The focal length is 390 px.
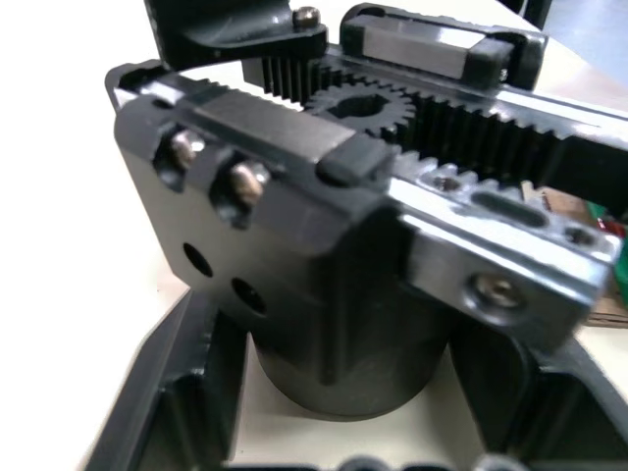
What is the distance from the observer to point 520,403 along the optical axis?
6.1 centimetres

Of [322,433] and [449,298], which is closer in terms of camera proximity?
[449,298]

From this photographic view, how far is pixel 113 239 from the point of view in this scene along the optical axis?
4.60 inches

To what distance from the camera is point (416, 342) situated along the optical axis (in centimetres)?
6.6

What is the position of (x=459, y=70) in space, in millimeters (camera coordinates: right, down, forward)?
(23, -25, 60)

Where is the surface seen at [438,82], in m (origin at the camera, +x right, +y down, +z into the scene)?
(0.020, -0.023, 0.061)

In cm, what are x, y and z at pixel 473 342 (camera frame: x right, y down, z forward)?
(3.0, 2.1, 7.2)

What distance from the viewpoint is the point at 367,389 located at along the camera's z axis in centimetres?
6.9

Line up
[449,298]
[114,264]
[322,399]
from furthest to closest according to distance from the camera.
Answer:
[114,264], [322,399], [449,298]

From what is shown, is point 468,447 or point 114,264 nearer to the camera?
point 468,447

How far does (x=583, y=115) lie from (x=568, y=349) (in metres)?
0.036

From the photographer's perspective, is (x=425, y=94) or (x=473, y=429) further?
(x=473, y=429)

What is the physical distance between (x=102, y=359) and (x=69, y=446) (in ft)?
0.061

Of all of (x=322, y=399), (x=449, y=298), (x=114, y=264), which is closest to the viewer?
(x=449, y=298)

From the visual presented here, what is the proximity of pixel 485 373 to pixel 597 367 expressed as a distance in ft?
0.056

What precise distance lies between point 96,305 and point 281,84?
0.074m

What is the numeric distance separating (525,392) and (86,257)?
113 mm

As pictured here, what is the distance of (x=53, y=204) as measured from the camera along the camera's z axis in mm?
129

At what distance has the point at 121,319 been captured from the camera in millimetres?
97

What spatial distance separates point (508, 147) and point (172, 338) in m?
0.059

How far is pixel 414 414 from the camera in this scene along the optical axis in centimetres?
8.3

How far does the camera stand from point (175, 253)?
0.204 ft

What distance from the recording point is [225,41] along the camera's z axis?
61mm
